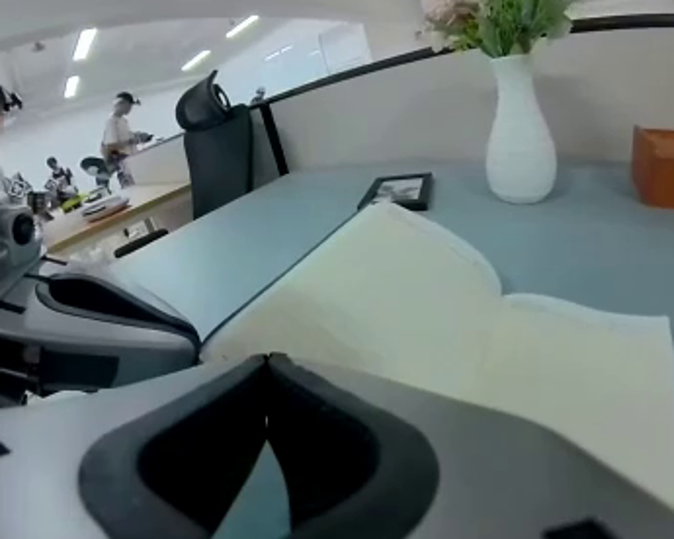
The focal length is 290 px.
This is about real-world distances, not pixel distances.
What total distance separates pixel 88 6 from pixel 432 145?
2.64 meters

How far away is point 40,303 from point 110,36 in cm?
511.3

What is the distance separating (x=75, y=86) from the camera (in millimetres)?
2953

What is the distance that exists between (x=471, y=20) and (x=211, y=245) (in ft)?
1.79

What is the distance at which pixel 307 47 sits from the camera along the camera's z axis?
4434 mm

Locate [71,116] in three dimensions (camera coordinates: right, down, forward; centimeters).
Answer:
(-442.5, -247.2, 324.2)

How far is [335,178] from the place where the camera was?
71.1 centimetres

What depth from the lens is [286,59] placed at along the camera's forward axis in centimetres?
449.7

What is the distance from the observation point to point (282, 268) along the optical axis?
395mm

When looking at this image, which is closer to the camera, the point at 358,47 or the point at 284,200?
the point at 284,200

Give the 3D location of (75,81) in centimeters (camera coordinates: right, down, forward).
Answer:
(-407.0, -289.2, 286.7)

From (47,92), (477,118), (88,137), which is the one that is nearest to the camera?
(477,118)

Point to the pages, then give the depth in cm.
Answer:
(481, 329), 22.9 cm

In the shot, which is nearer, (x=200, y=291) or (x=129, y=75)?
(x=200, y=291)

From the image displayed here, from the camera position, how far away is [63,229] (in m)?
1.02

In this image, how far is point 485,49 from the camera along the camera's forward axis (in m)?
0.32

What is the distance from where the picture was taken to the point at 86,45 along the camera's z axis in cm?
243.0

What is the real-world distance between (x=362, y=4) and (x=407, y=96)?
417.8 centimetres
